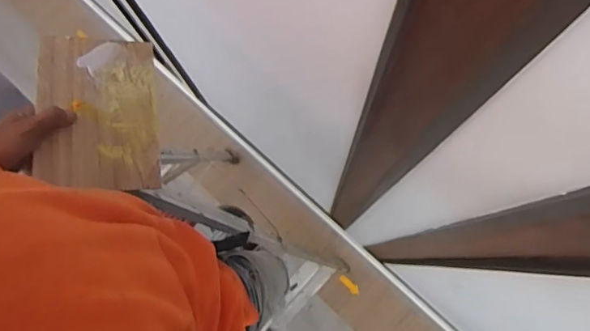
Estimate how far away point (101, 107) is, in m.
0.70
